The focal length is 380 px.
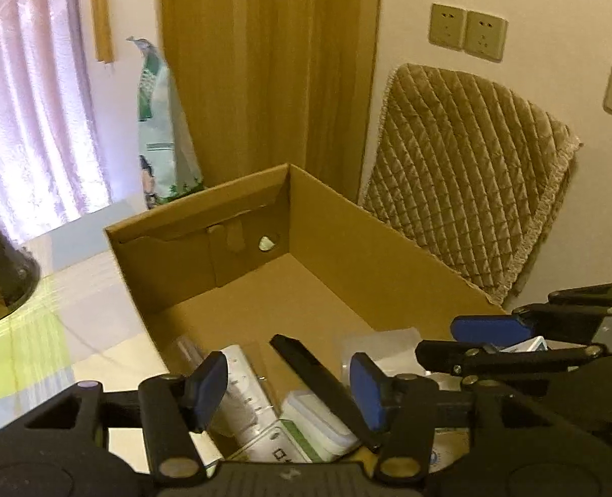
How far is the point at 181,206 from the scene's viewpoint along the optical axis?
345 millimetres

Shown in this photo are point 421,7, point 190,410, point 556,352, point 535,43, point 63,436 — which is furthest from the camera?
point 421,7

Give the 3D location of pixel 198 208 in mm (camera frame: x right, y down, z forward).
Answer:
(-104, -40, 358)

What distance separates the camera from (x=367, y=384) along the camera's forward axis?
0.382ft

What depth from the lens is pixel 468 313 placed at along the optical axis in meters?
0.276

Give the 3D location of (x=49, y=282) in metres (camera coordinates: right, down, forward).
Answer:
(-0.343, 0.042, 0.421)

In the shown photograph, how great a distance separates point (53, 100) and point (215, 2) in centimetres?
88.4

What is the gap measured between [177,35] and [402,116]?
1.532 feet

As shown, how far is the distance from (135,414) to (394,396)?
0.073 meters

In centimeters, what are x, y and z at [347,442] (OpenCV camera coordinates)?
(3.1, 13.9, 24.6)

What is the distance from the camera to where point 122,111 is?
2.649 feet

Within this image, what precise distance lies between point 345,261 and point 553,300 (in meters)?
0.233

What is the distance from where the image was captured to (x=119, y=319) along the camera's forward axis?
387mm

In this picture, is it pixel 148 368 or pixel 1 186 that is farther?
pixel 1 186

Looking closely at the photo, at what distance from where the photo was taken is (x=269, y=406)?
0.299m

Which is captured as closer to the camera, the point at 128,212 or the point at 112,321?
the point at 112,321

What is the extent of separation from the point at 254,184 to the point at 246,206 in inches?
0.97

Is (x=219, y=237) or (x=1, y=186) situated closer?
(x=219, y=237)

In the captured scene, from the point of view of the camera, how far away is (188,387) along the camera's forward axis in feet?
0.342

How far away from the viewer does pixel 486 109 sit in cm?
59.9

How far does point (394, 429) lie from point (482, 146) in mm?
671

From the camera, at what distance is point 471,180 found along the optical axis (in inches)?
26.13

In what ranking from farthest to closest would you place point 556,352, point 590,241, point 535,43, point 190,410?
point 590,241 → point 535,43 → point 556,352 → point 190,410
